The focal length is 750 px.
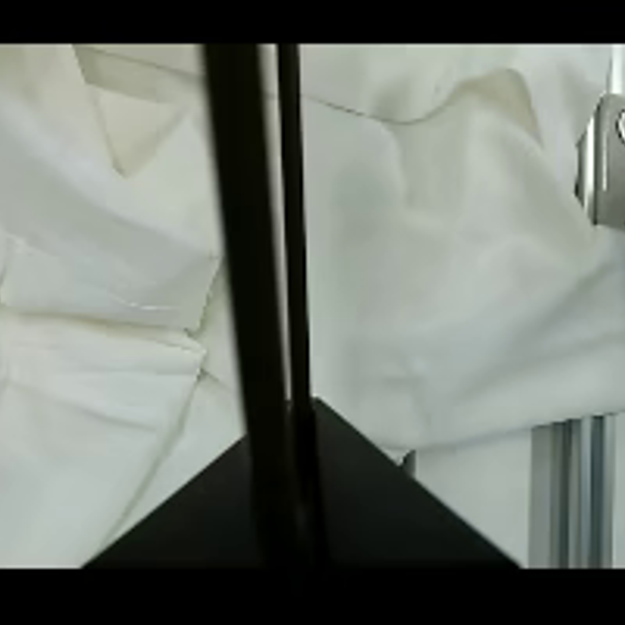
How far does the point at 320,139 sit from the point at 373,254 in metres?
0.05

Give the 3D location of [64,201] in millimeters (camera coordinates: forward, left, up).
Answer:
(276, 92, 41)

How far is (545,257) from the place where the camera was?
0.32 metres

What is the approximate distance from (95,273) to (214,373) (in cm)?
6.0

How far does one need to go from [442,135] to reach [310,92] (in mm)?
61

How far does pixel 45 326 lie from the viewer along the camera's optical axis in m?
0.28

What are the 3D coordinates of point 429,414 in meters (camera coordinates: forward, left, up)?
(0.304, -0.047, -0.041)

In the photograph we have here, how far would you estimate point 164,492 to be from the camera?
28.6cm

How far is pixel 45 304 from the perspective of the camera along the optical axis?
0.901ft

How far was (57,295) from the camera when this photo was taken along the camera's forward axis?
276 mm

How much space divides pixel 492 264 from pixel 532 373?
4.9 centimetres

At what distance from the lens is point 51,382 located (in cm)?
27.4

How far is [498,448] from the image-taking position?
13.45 inches

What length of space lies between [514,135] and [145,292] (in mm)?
171

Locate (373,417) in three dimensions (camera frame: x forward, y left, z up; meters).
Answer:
(0.297, -0.024, -0.041)

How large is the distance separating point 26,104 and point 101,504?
5.91 inches

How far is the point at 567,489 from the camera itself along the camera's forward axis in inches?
13.88

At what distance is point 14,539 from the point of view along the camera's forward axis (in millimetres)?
266
